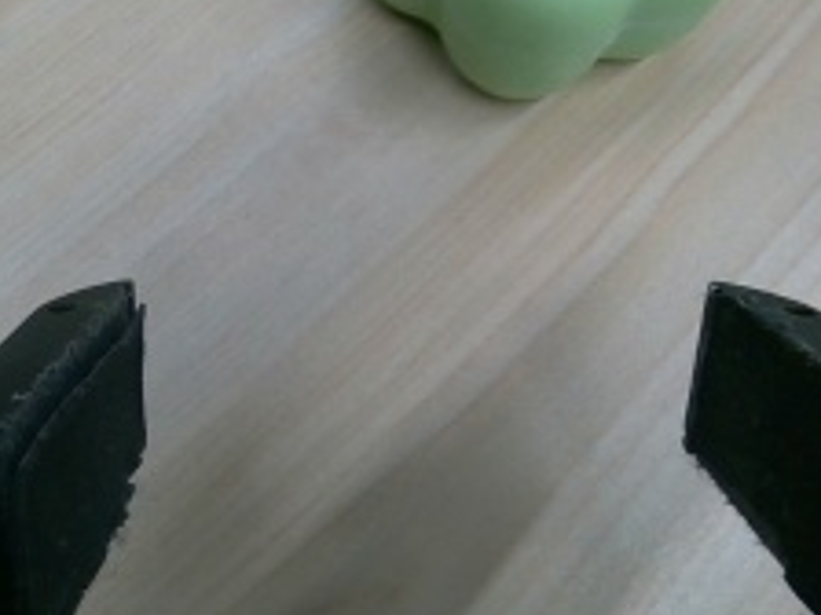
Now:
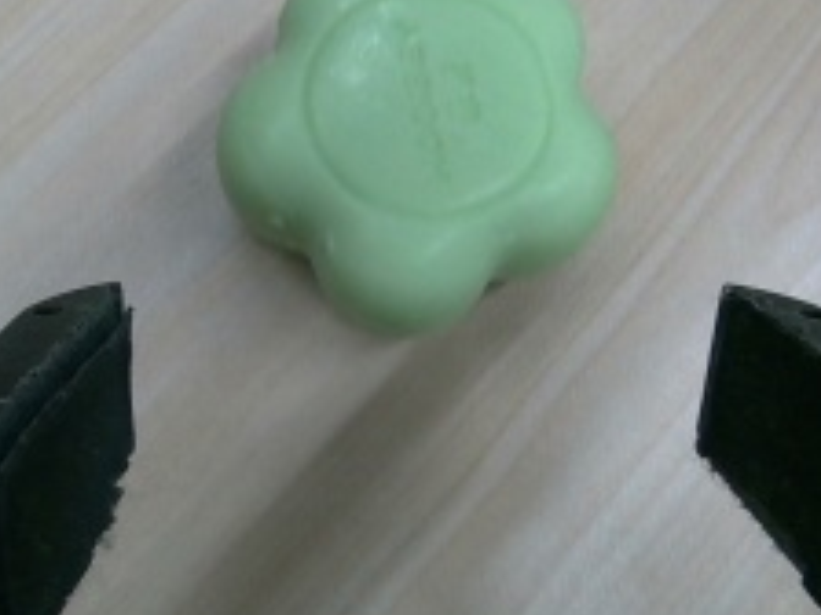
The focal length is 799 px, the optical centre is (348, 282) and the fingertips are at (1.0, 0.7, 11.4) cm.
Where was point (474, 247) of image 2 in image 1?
out of view
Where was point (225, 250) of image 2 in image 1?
[343, 20]
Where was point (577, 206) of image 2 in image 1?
out of view
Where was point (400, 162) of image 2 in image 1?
out of view
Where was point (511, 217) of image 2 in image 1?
out of view
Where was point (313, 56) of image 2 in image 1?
out of view
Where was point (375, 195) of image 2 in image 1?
out of view
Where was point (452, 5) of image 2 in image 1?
out of view
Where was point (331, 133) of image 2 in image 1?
out of view
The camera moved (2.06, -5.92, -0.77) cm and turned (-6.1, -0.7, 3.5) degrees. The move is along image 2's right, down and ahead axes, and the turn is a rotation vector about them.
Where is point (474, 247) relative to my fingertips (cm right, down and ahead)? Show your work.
In image 1: out of view, so can't triangulate
Depth ≈ 12.1 cm
Right of the camera = (x - centre x) × depth / focal length = (474 - 348) × 12.1 / 799 = 1.9 cm
Down from the camera = (y - centre y) × depth / focal length = (247 - 282) × 12.1 / 799 = -0.5 cm
From the fingertips = (right, down, depth) - fingertips = (1.9, -0.5, 12.1) - (1.0, 0.7, 11.4) = (0.9, -1.2, 0.7) cm
Between the fingers? maybe
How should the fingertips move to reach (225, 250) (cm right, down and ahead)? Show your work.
In image 1: (343, 20)
Lens distortion: small
Corrected for the turn = (343, 20) rotated by (6.1, 0.7, -3.5) degrees = (333, -77)
Disparity in y = -77 - 250 = -327 px
Pixels from centre = -77 - 282 = -359 px
Depth = (focal length × move down - pixels from centre × move ahead) / disparity = (799 × (-5.92) - (-359) × (-0.77)) / (-327) = (-4730.08 - 276.43) / (-327) = -5006.51 / (-327) = 15.3 cm
Right of the camera = (x - centre x) × depth / focal length = (225 - 348) × 15.3 / 799 = -2.4 cm
Down from the camera = (y - centre y) × depth / focal length = (250 - 282) × 15.3 / 799 = -0.6 cm
From the fingertips = (right, down, depth) - fingertips = (-2.4, -0.6, 15.3) - (1.0, 0.7, 11.4) = (-3.4, -1.3, 3.9) cm
Between the fingers? no
